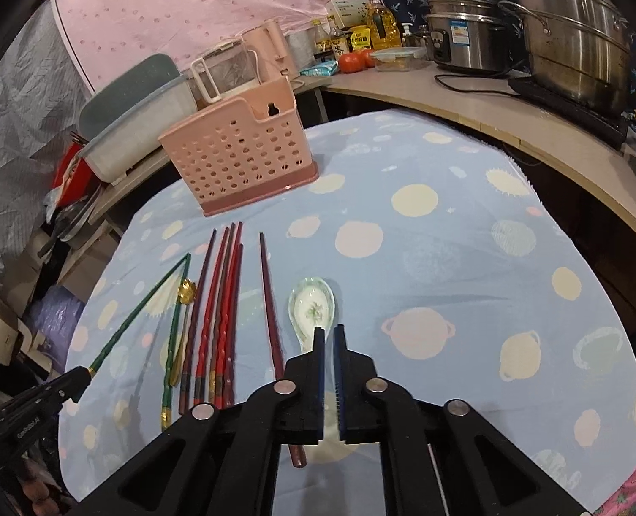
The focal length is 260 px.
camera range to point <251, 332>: 8.4 inches.
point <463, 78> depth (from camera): 19.2 inches.
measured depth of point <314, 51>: 34.0 inches.
